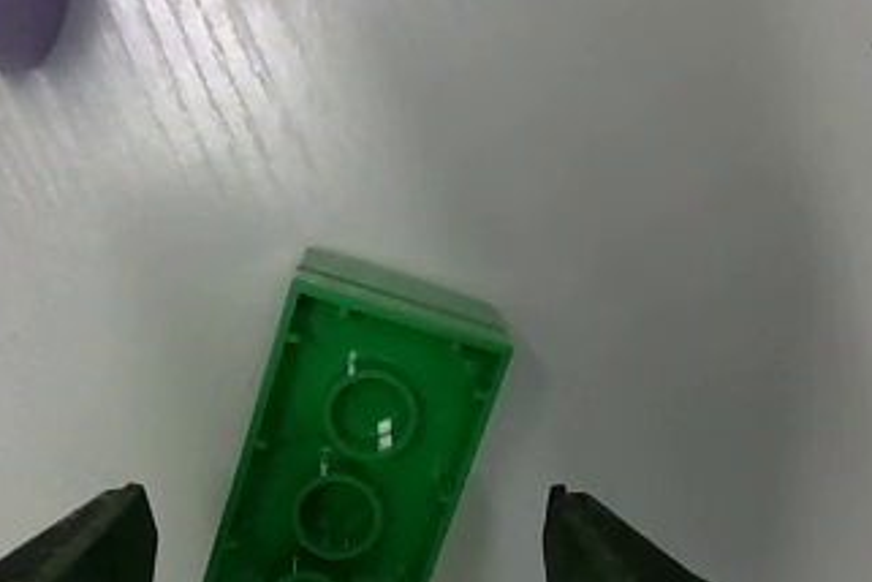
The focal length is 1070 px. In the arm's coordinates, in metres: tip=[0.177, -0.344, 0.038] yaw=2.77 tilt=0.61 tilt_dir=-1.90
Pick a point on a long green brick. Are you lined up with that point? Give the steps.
Long green brick: at (387, 365)
Spot straight below the gripper: (347, 510)
Gap right in the picture ≈ 0.006 m
Gap up in the picture ≈ 0.021 m
Picture right, in the arm's axes = (cos(yaw), sin(yaw)) = (cos(2.77), sin(2.77)) = (-0.932, 0.363)
Picture up, in the arm's axes = (-sin(yaw), cos(yaw)) = (-0.363, -0.932)
Move = gap right × picture right + gap up × picture up = 0.006 × (-0.932, 0.363) + 0.021 × (-0.363, -0.932) = (-0.013, -0.017) m
Goal = tip + move = (0.177, -0.344) + (-0.013, -0.017) = (0.164, -0.361) m
Distance to move = √((-0.013)² + (-0.017)²) = 0.021 m
Lined up (within 0.02 m)? 0.021 ≥ 0.02, so no
